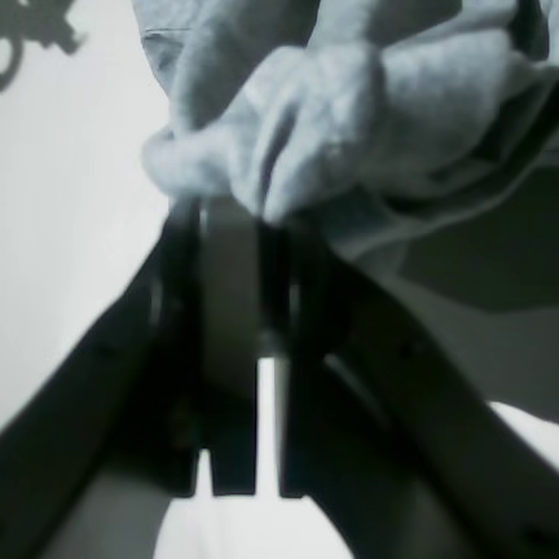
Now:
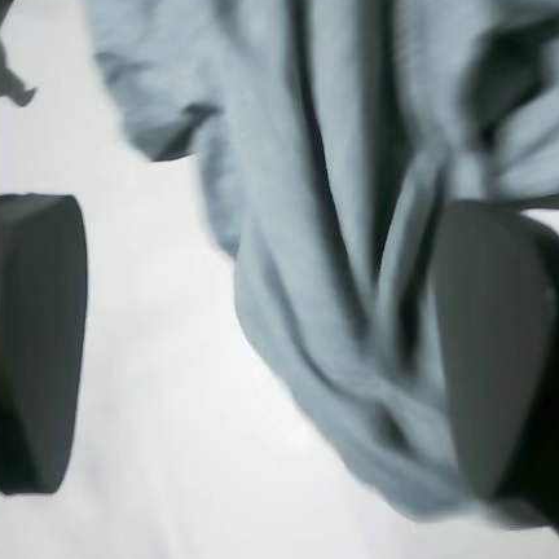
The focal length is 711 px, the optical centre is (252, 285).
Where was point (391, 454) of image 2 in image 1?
hidden
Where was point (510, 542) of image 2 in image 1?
out of view
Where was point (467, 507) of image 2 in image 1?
out of view
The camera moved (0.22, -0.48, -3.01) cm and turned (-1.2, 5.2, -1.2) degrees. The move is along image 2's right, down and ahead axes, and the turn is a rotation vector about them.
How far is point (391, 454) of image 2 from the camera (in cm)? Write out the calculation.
Match in image 1: hidden, so can't triangulate
Depth by eye: about 31.9 cm
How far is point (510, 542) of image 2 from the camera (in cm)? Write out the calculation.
Match in image 1: out of view, so can't triangulate
Depth by eye: about 29.5 cm
